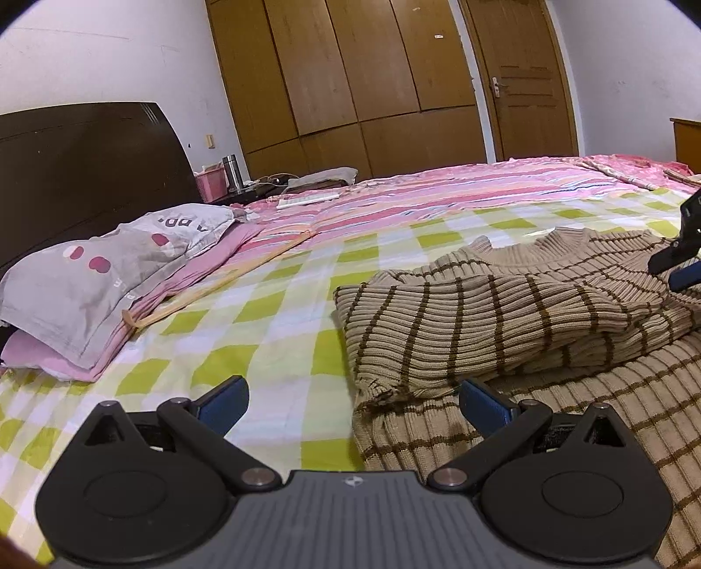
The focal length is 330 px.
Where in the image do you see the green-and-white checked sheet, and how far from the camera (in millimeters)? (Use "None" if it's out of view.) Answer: (280, 306), 351 mm
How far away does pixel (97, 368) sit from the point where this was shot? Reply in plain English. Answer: Pixel (97, 368) lies at roughly 296 mm from the camera.
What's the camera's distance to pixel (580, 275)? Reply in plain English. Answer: Pixel (580, 275) lies at roughly 249 mm from the camera.
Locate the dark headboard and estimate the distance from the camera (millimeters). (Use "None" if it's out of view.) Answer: (88, 166), 683 mm
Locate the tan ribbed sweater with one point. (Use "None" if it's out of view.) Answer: (503, 315)
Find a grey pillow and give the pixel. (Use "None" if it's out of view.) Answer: (101, 280)
